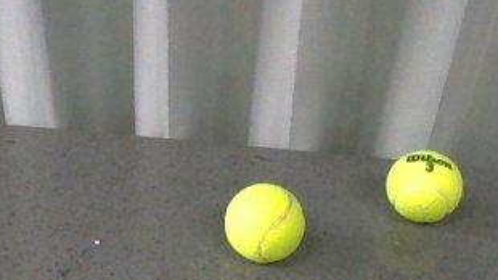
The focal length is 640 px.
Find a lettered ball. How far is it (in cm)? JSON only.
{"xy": [423, 182], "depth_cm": 58.7}
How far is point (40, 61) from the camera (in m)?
0.70
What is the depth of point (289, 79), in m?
0.67
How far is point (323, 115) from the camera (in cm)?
70.5
